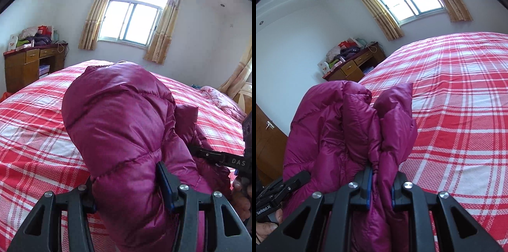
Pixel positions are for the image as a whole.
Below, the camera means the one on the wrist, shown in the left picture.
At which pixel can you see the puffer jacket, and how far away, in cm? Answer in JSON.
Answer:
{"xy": [122, 124], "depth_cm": 9.7}

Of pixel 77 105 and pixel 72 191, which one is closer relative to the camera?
pixel 72 191

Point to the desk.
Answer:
(32, 65)

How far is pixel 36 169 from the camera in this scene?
0.147 m

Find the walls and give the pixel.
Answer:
(198, 39)

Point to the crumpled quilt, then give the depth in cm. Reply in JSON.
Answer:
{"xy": [222, 101], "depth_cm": 91.4}

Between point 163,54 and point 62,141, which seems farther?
point 163,54

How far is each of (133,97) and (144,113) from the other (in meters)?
0.019

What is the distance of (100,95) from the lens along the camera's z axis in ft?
0.362

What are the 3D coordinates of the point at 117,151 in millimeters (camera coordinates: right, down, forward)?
(-6, 19, 88)

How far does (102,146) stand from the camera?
0.292 ft

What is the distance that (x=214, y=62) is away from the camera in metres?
1.695

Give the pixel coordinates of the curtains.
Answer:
[90,25]

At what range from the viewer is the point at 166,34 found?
1.531 m

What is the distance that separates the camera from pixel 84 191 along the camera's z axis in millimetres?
74

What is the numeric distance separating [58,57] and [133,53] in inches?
54.51

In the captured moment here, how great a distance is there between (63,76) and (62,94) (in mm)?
241

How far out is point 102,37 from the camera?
180.0cm

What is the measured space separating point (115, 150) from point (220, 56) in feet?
9.259

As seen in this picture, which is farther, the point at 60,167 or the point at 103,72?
the point at 60,167

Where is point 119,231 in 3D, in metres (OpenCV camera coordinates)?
(-0.007, 0.083, 0.067)

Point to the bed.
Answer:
(24, 135)

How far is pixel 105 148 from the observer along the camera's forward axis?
0.088m
